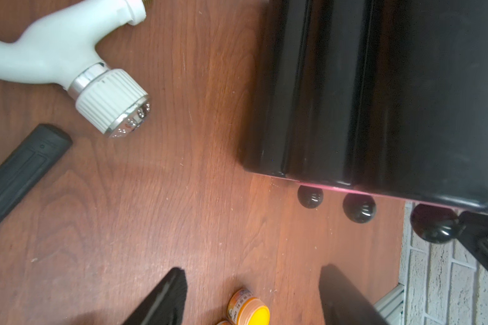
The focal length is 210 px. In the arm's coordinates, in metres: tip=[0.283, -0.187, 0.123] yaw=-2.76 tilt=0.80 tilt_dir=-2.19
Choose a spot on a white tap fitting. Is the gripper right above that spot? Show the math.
White tap fitting: pixel (57, 54)
Going straight down, the gripper lands at: (168, 207)
Offset right in the image ≈ -0.065 m
Offset up in the image ≈ 0.099 m
Image right, in the arm's axes = (cos(yaw), sin(yaw)) = (cos(-2.76), sin(-2.76)) = (-0.928, -0.372)
Image up, in the arm's axes = (-sin(yaw), cos(yaw)) = (0.372, -0.928)
Move = offset right × image right + offset up × image up = -0.065 × (-0.928, -0.372) + 0.099 × (0.372, -0.928) = (0.097, -0.068) m
New position = tip + move = (0.283, -0.187) + (0.097, -0.068) = (0.380, -0.255) m
Distance to move = √(0.097² + (-0.068)²) = 0.118 m
Lined up (within 0.02 m)? 0.118 ≥ 0.02, so no
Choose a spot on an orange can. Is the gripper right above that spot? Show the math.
Orange can: pixel (249, 312)
Going straight down, the gripper lands at: (168, 207)
Offset right in the image ≈ 0.065 m
Offset up in the image ≈ -0.107 m
Image right, in the arm's axes = (cos(yaw), sin(yaw)) = (cos(-2.76), sin(-2.76)) = (-0.928, -0.372)
Image up, in the arm's axes = (-sin(yaw), cos(yaw)) = (0.372, -0.928)
Move = offset right × image right + offset up × image up = 0.065 × (-0.928, -0.372) + (-0.107) × (0.372, -0.928) = (-0.100, 0.075) m
New position = tip + move = (0.283, -0.187) + (-0.100, 0.075) = (0.183, -0.112) m
Distance to move = √((-0.100)² + 0.075²) = 0.125 m
Lined up (within 0.02 m)? 0.125 ≥ 0.02, so no
